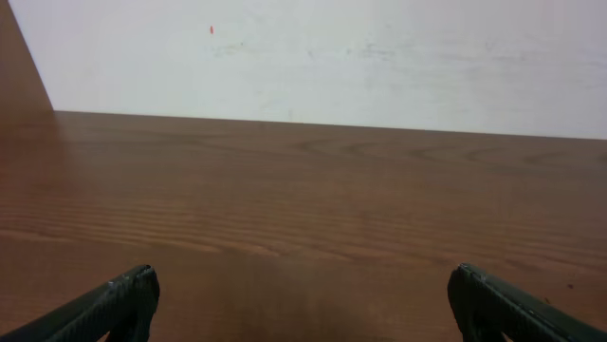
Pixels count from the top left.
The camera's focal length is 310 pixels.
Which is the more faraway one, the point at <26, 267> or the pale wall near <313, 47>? The farther one is the pale wall near <313, 47>.
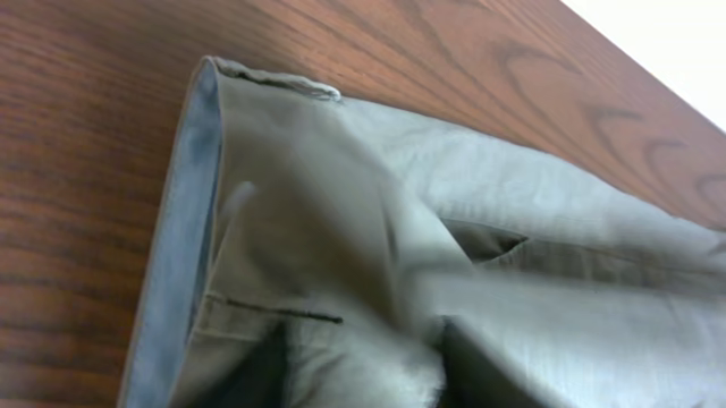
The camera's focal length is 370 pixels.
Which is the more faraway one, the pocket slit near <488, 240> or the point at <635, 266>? The farther one is the point at <635, 266>.
